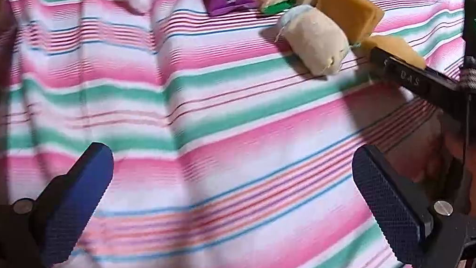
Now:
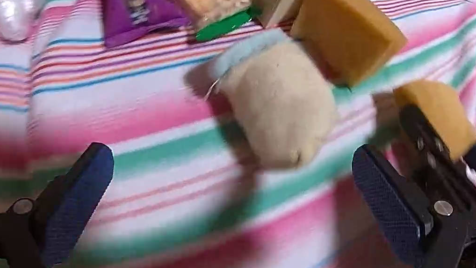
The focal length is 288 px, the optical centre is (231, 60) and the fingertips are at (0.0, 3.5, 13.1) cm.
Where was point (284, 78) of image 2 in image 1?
[319, 23]
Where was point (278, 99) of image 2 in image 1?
[319, 31]
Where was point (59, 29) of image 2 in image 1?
[178, 4]
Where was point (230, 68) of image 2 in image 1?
[290, 20]
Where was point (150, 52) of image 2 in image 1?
[237, 20]
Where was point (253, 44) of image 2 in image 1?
[300, 9]
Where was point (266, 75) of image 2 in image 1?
[310, 21]
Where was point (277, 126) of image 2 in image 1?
[319, 45]
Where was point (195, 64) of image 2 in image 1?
[264, 27]
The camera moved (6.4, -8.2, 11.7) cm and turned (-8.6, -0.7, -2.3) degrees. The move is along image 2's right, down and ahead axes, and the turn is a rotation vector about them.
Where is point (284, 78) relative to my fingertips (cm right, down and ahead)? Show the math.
In image 1: (319, 23)
Lens distortion: small
Without the rotation = (319, 23) rotated by (8.6, 0.7, 2.3) degrees = (328, -19)
Shift in y = -19 - 78 = -97 px
Pixels from centre = -19 - 60 = -79 px
Depth = (focal length × move down - pixels from centre × move ahead) / shift = (288 × (-8.2) - (-79) × 11.7) / (-97) = (-2361.6 - (-924.3)) / (-97) = -1437.3 / (-97) = 14.8 cm
Right of the camera = (x - centre x) × depth / focal length = (284 - 231) × 14.8 / 288 = 2.7 cm
Down from the camera = (y - centre y) × depth / focal length = (78 - 60) × 14.8 / 288 = 0.9 cm
Offset = (right, down, depth) - fingertips = (2.7, 0.9, 14.8) - (0.0, 3.5, 13.1) = (2.7, -2.6, 1.7) cm
Between the fingers? no
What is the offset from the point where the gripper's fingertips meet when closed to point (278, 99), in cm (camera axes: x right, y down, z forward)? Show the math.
In image 1: (319, 31)
Lens distortion: small
Without the rotation = (319, 31) rotated by (8.6, 0.7, 2.3) degrees = (327, -10)
Shift in y = -10 - 99 = -109 px
Pixels from centre = -10 - 60 = -70 px
Depth = (focal length × move down - pixels from centre × move ahead) / shift = (288 × (-8.2) - (-70) × 11.7) / (-109) = (-2361.6 - (-819)) / (-109) = -1542.6 / (-109) = 14.2 cm
Right of the camera = (x - centre x) × depth / focal length = (278 - 231) × 14.2 / 288 = 2.3 cm
Down from the camera = (y - centre y) × depth / focal length = (99 - 60) × 14.2 / 288 = 1.9 cm
Offset = (right, down, depth) - fingertips = (2.3, 1.9, 14.2) - (0.0, 3.5, 13.1) = (2.3, -1.6, 1.1) cm
Between the fingers? maybe
